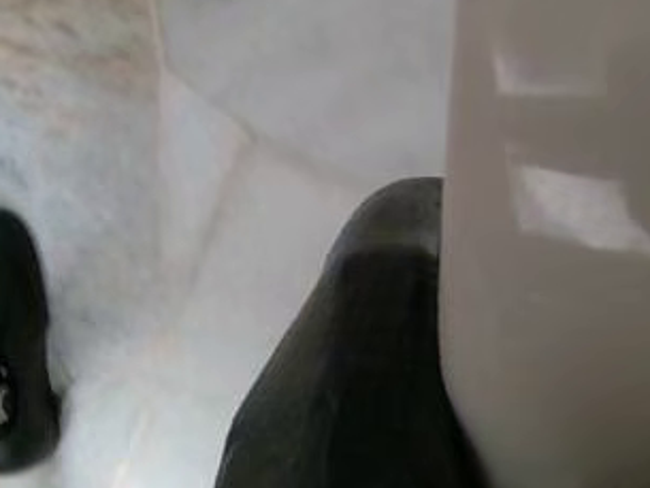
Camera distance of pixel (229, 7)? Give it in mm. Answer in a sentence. Seen from the camera, pixel (229, 7) lies at a depth of 643mm.
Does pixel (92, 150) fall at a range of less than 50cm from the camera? Nope
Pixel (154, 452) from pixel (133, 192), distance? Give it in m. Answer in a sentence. Pixel (154, 452) and pixel (133, 192) are 0.195m apart.
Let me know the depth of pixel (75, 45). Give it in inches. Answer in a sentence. The distance between the lens and pixel (75, 45) is 25.5in.
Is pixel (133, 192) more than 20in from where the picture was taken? Yep
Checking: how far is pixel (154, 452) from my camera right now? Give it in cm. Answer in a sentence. In this image, the depth of pixel (154, 452) is roughly 68.3cm.
